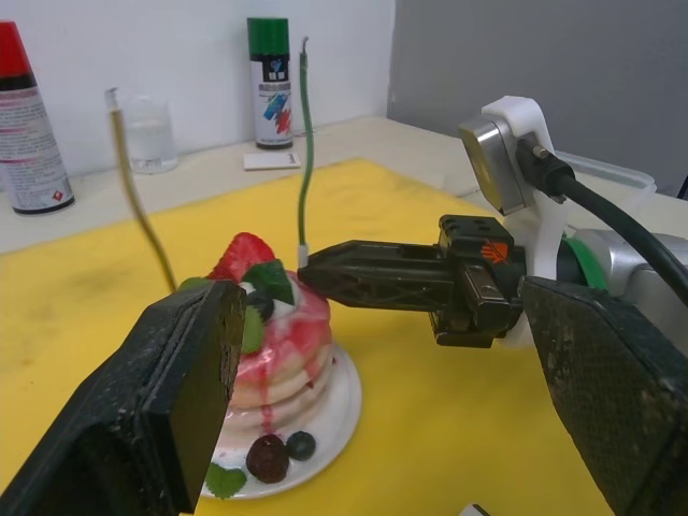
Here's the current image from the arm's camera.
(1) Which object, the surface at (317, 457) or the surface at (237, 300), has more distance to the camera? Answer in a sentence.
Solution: Checking the surface at (317, 457) against the surface at (237, 300), the farther from the camera turns out to be the surface at (317, 457).
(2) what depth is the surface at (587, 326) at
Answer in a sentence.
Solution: The distance from the camera to the surface at (587, 326) is 7.5 cm.
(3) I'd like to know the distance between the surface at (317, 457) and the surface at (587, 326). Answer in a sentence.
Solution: The direct distance between the surface at (317, 457) and the surface at (587, 326) works out to 16.1 cm.
